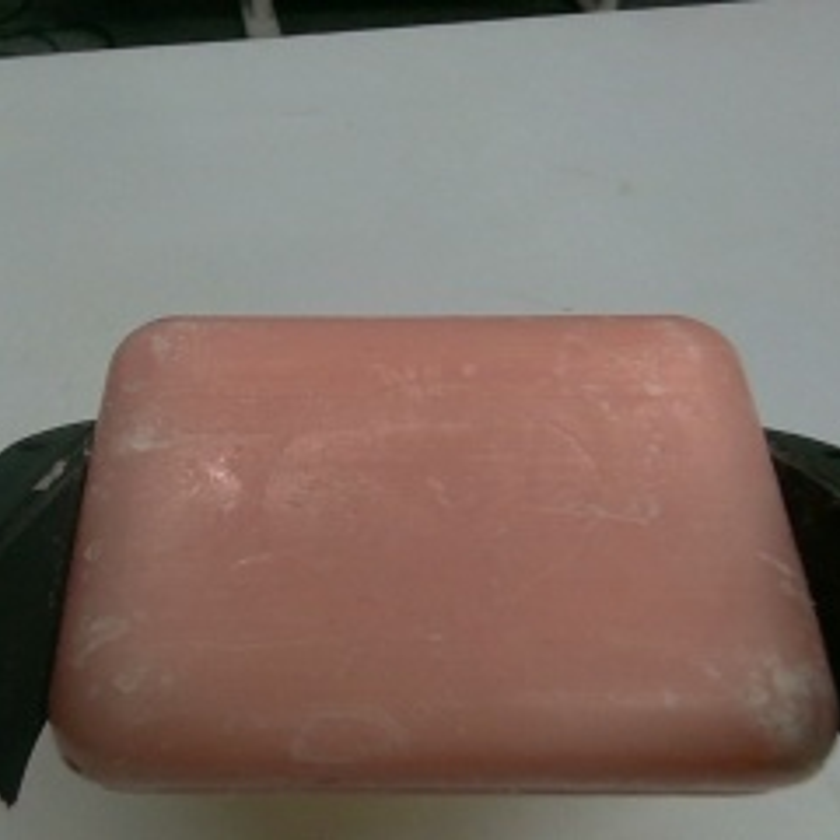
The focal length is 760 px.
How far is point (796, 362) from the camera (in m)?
0.25
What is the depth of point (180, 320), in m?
0.09
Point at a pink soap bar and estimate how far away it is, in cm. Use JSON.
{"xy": [439, 582], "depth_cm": 7.3}
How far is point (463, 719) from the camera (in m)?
0.07
